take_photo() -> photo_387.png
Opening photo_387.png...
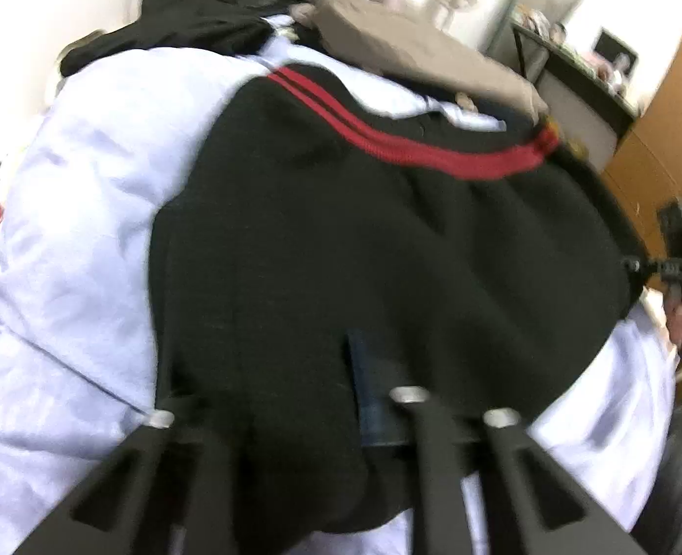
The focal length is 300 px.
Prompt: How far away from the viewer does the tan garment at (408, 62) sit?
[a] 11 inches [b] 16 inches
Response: [b] 16 inches

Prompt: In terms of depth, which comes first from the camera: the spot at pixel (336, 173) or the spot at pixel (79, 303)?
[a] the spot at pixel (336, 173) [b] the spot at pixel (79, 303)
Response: [b] the spot at pixel (79, 303)

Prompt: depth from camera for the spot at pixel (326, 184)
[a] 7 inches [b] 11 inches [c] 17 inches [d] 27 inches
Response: [a] 7 inches

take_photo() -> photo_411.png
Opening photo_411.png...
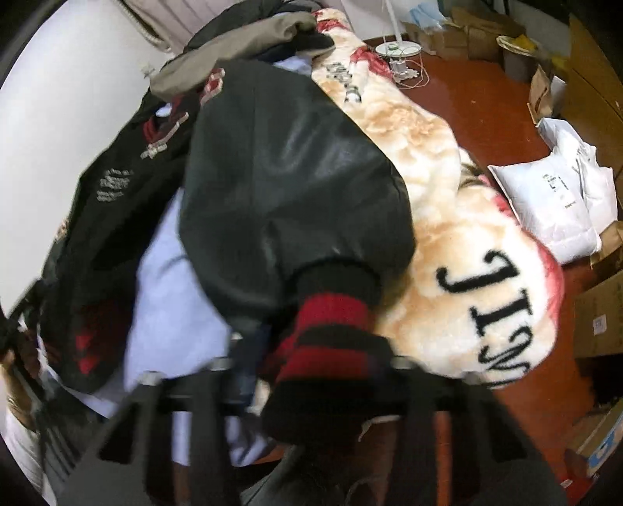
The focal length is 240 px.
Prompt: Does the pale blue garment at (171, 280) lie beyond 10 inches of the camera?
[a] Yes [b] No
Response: [b] No

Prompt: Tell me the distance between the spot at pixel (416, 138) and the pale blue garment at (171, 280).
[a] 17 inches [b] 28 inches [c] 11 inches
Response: [c] 11 inches

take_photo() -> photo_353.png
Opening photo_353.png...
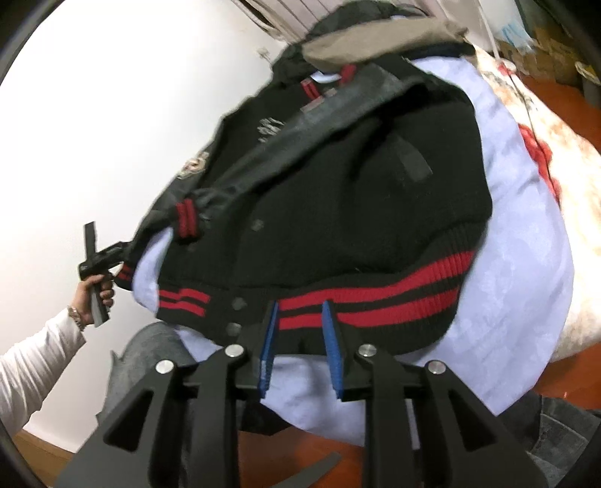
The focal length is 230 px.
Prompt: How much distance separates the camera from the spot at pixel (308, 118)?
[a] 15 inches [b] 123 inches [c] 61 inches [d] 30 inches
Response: [a] 15 inches

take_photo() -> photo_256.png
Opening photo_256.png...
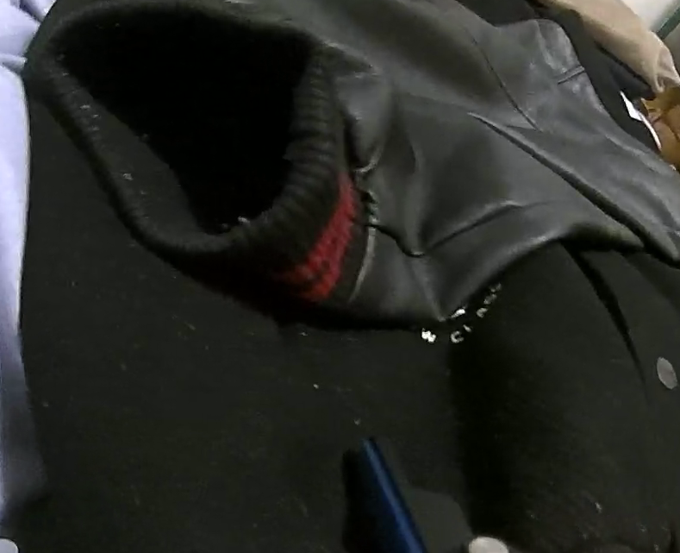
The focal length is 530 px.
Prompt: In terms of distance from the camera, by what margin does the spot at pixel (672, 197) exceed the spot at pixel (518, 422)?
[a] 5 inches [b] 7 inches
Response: [b] 7 inches

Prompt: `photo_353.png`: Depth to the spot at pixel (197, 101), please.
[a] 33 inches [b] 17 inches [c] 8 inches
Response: [a] 33 inches

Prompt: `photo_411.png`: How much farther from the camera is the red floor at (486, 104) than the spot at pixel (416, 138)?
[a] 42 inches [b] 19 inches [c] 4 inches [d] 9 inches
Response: [b] 19 inches

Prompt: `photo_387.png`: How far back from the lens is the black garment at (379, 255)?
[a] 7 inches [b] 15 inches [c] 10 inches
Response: [a] 7 inches

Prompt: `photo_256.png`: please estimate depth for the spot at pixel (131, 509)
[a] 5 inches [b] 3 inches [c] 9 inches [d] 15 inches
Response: [b] 3 inches

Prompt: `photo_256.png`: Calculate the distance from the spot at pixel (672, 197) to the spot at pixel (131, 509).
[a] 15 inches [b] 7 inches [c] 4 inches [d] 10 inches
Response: [a] 15 inches

